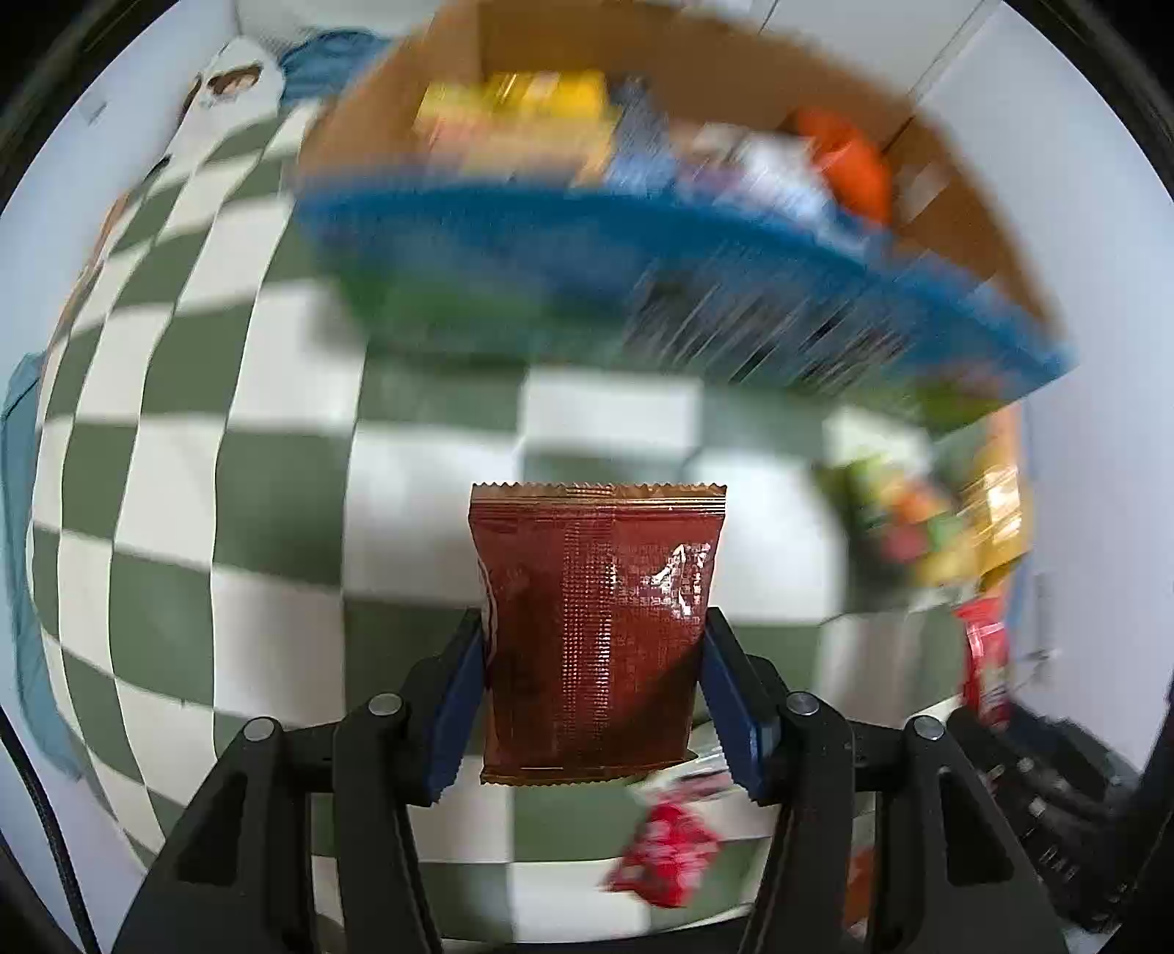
width across the dark brown snack packet located at (x=596, y=632)	52 mm.
which nearer the dark brown snack packet located at (x=596, y=632) vs the open cardboard box located at (x=661, y=147)	The dark brown snack packet.
